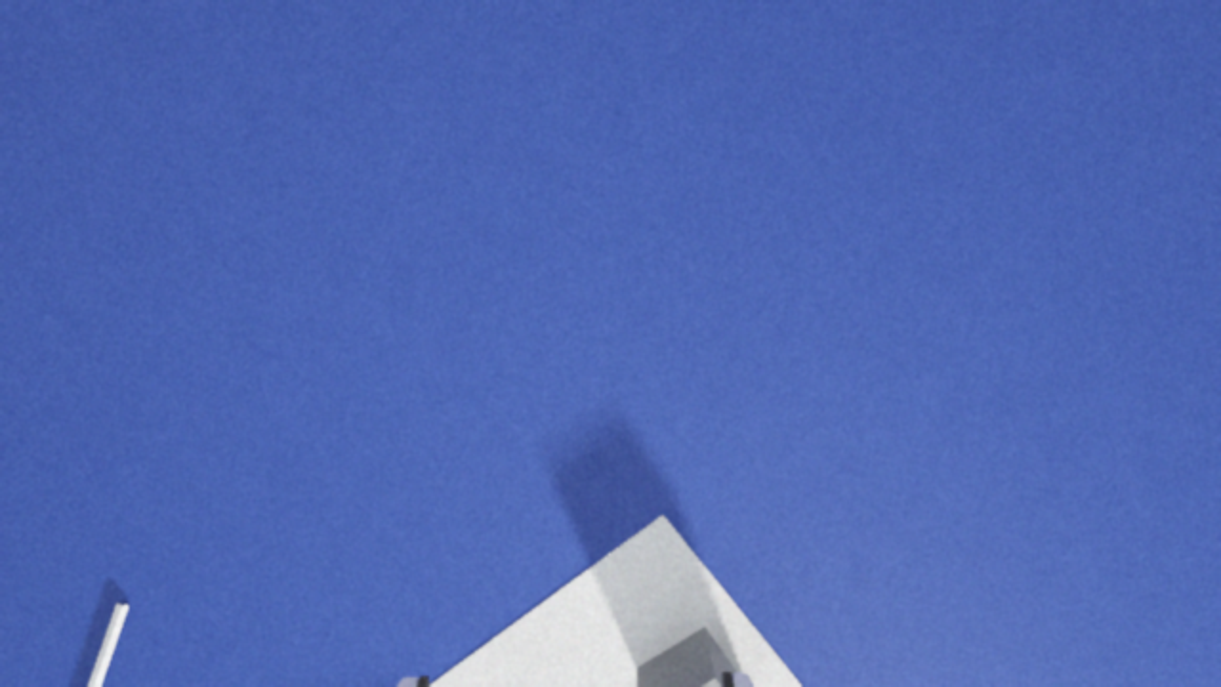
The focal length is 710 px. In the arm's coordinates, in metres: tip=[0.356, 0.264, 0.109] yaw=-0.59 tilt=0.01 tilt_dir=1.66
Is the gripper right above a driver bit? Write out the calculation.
Driver bit: at (109, 644)
Going straight down, the gripper lands at: (598, 482)
Error right in the image ≈ -0.185 m
Error up in the image ≈ -0.059 m
Image right, in the arm's axes = (cos(yaw), sin(yaw)) = (cos(-0.59), sin(-0.59)) = (0.831, -0.556)
Image up, in the arm's axes = (-sin(yaw), cos(yaw)) = (0.556, 0.831)
Move = error right × image right + error up × image up = -0.185 × (0.831, -0.556) + (-0.059) × (0.556, 0.831) = (-0.187, 0.054) m
New position = tip + move = (0.356, 0.264) + (-0.187, 0.054) = (0.169, 0.318) m
Length of the move = √((-0.187)² + 0.054²) = 0.195 m
Lined up (within 0.02 m)? 0.195 ≥ 0.02, so no
